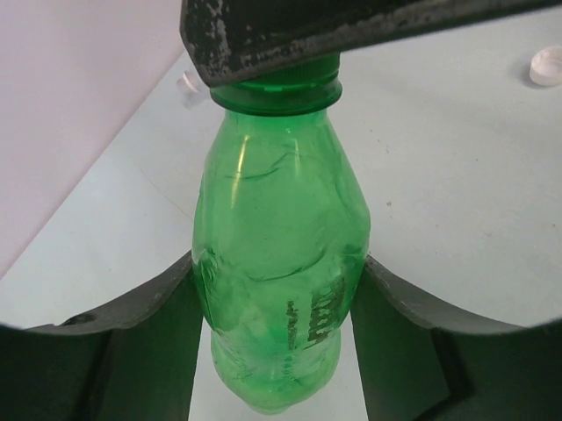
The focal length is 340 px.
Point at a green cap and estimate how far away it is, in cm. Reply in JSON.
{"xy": [305, 88], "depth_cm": 7.4}
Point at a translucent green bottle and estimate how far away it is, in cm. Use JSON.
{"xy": [282, 228], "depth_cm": 8.8}
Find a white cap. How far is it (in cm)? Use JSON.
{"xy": [545, 74], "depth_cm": 29.7}
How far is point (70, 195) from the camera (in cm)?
57.0
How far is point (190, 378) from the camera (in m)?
0.118
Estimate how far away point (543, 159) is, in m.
0.278
